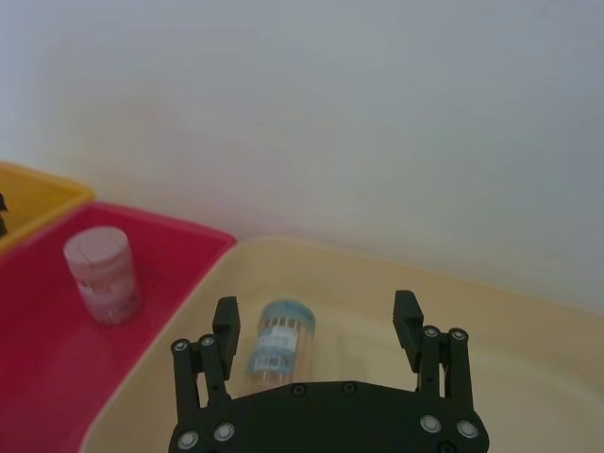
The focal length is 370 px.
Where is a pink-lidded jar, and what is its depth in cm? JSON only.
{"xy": [97, 254], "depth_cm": 30.6}
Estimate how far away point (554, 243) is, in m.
0.33
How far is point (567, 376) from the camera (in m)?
0.33
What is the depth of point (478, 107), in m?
0.28
